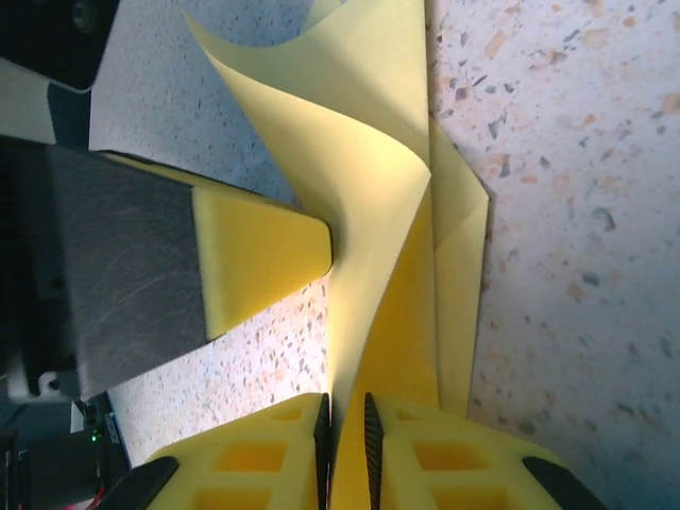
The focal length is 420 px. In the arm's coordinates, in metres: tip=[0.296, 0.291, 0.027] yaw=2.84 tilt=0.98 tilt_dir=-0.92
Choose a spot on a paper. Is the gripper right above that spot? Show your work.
Paper: at (334, 100)
Going straight down, the gripper lands at: (408, 396)
Error right in the picture ≈ -0.020 m
Error up in the picture ≈ 0.082 m
Picture right, in the arm's axes = (cos(yaw), sin(yaw)) = (cos(2.84), sin(2.84)) = (-0.955, 0.297)
Picture up, in the arm's axes = (-sin(yaw), cos(yaw)) = (-0.297, -0.955)
Move = error right * picture right + error up * picture up = -0.020 * (-0.955, 0.297) + 0.082 * (-0.297, -0.955) = (-0.005, -0.084) m
New position = tip + move = (0.296, 0.291) + (-0.005, -0.084) = (0.291, 0.207) m
Length of the move = sqrt((-0.005)^2 + (-0.084)^2) = 0.084 m
Lined up (within 0.02 m)? 0.084 >= 0.02, so no
